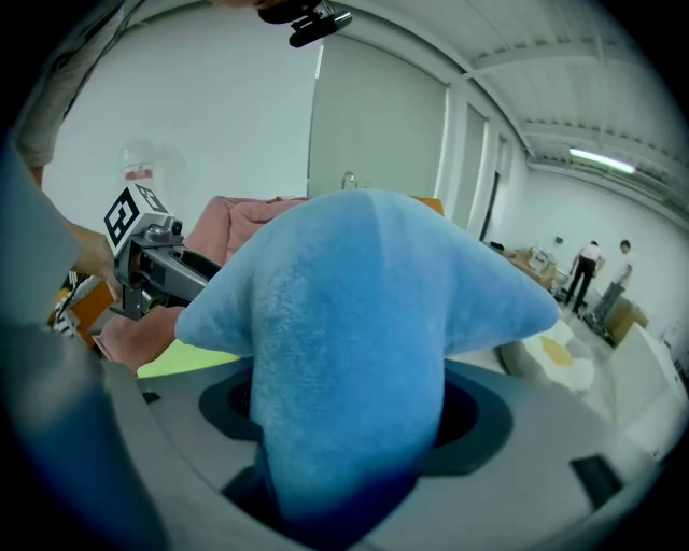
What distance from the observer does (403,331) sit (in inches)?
2.37

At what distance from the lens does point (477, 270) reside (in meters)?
0.08

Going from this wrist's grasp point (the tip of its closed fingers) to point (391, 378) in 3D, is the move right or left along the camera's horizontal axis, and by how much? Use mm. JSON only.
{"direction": "right", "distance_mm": 23}

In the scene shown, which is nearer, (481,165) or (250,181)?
(250,181)

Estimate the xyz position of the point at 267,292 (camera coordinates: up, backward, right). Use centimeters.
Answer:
(-0.7, -7.1, -3.8)

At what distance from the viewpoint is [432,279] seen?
0.232ft

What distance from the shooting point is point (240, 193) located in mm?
912

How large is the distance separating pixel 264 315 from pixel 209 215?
29.57 inches

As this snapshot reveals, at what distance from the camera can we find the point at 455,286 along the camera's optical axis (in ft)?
0.25

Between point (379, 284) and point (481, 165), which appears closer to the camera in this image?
point (379, 284)

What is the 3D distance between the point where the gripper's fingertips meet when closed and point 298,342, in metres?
0.06

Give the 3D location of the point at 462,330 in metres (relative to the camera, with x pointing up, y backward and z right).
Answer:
(-0.030, -0.079, 0.064)

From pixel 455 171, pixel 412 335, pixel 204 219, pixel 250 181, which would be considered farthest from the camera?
pixel 455 171

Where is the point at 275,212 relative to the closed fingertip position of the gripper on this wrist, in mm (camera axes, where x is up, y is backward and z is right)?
(288, -428, -260)

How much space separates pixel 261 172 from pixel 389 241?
4.079ft

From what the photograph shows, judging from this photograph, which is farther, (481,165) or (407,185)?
(481,165)

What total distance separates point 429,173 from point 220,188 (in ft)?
6.53

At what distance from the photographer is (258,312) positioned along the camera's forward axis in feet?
0.23

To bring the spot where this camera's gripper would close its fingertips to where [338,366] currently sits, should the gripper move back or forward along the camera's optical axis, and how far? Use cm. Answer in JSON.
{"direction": "back", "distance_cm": 5.1}

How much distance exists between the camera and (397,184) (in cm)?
146.9

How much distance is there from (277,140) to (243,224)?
2.548 ft

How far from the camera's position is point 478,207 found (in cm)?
200.0

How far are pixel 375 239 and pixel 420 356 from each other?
0.05 m

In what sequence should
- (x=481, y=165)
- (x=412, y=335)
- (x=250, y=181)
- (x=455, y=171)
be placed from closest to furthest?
1. (x=412, y=335)
2. (x=250, y=181)
3. (x=455, y=171)
4. (x=481, y=165)

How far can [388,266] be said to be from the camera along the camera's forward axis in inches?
2.62

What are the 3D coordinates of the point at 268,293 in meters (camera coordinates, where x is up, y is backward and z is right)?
(-0.007, -0.070, -0.037)

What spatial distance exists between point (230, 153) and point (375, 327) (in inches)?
52.65
